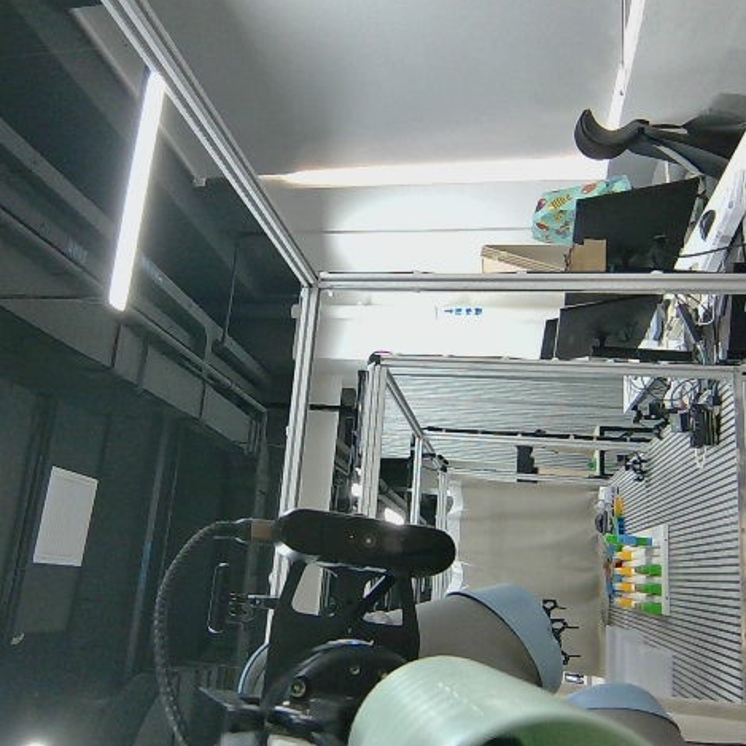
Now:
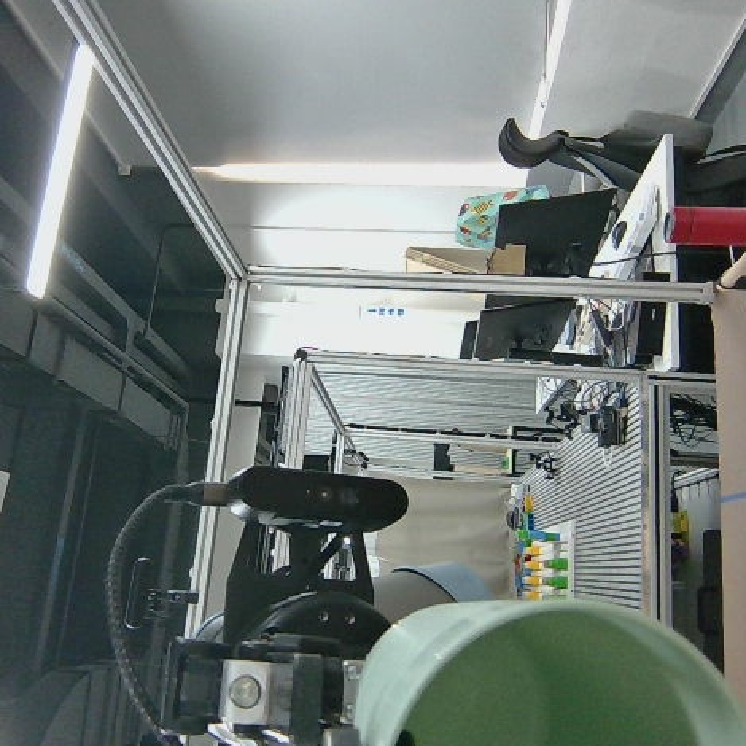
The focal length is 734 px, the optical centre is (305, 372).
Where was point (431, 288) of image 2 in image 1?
[507, 288]
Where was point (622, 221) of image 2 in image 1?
[710, 210]
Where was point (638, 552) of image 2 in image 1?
[737, 558]
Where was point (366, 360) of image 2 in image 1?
[442, 362]
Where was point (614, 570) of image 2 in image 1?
[712, 576]
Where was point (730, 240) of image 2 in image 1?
out of view
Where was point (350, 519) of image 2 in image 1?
moved
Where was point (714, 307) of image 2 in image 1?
out of view
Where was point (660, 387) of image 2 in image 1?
out of view
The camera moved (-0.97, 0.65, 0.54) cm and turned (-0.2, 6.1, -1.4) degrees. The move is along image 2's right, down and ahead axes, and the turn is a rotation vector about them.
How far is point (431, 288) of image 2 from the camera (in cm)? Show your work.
Match in image 1: (507, 288)
Lens distortion: small
Without the rotation = (507, 288) rotated by (0.2, -6.1, 1.4) degrees = (427, 291)
Parallax in x = 427 - 431 = -4 px, too small to triangulate
Depth ~ 147.9 cm
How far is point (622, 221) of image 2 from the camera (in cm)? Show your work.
Match in image 1: (710, 210)
Lens distortion: small
Without the rotation = (710, 210) rotated by (0.2, -6.1, 1.4) degrees = (617, 224)
Parallax in x = 617 - 622 = -5 px, too small to triangulate
Depth ~ 234.0 cm
